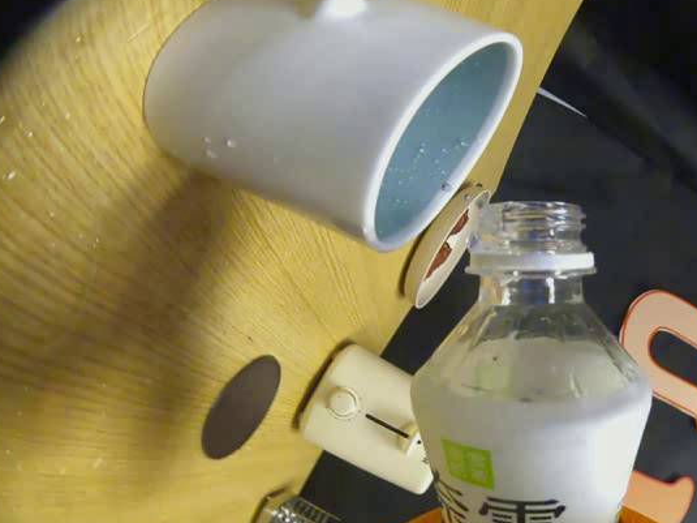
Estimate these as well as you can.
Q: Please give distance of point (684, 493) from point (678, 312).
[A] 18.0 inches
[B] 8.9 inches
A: [A] 18.0 inches
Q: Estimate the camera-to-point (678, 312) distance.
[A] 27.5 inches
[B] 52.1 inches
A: [A] 27.5 inches
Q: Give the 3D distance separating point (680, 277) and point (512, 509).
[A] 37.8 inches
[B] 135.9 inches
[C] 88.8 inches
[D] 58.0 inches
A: [A] 37.8 inches
